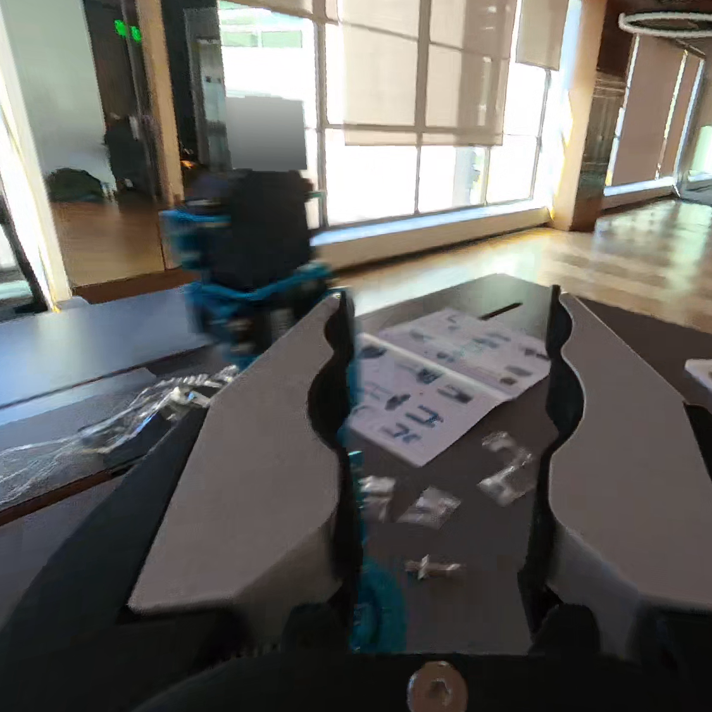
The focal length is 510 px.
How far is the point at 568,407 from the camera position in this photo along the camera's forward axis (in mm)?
92

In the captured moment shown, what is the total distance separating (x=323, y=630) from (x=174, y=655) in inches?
0.65

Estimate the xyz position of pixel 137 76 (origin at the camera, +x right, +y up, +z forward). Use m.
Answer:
(-1.049, 1.413, 2.791)

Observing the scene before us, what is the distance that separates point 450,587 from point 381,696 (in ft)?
1.372

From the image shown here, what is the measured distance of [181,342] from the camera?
70.47 inches

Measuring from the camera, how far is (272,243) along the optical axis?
20.7cm

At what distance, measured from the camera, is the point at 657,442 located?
7.6cm

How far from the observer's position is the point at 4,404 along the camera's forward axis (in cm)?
147.7

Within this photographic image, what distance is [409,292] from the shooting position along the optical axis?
13.820ft

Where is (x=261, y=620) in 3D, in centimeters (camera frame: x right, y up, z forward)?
(-1.1, -3.4, 7.0)

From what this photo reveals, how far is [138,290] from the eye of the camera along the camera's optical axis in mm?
3149

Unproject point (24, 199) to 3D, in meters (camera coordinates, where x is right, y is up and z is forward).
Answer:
(-1.624, 0.808, 2.968)

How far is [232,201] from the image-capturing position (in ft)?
0.636

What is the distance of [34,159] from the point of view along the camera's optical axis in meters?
2.644
